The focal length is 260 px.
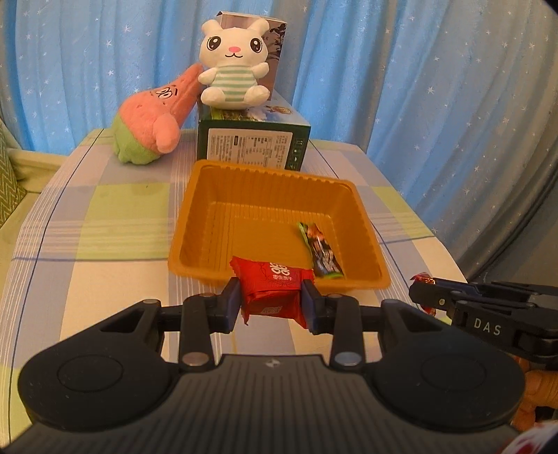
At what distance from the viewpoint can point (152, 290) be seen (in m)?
0.300

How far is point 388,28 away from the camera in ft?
1.629

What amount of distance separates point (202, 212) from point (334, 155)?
0.430m

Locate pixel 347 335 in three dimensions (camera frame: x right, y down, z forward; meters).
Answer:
(0.023, 0.035, 0.072)

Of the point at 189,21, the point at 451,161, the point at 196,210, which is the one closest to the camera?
the point at 196,210

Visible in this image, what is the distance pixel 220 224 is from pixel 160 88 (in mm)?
331

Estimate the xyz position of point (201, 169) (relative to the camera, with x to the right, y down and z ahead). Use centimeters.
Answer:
(-11.0, -8.0, 38.7)

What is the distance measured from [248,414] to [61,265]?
38.3cm

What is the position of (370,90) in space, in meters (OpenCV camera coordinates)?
(0.281, -0.371, 0.643)

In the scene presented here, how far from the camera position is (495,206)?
0.811 meters

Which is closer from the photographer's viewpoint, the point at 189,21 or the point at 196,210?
the point at 196,210

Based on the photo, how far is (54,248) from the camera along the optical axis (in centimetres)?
29.4

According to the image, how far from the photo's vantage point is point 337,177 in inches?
23.09

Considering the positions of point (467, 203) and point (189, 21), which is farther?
point (467, 203)

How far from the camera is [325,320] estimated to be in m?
0.096

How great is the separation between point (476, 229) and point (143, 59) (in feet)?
4.748

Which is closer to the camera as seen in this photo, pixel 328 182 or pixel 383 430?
pixel 383 430

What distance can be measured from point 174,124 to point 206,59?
136 mm

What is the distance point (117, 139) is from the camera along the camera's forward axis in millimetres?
439

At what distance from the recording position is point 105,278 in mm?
292

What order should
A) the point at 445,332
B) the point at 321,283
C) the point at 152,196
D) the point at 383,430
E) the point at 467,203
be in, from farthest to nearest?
the point at 467,203 > the point at 152,196 > the point at 321,283 > the point at 445,332 > the point at 383,430

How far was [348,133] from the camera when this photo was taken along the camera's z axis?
776mm

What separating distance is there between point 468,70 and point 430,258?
2.227 ft
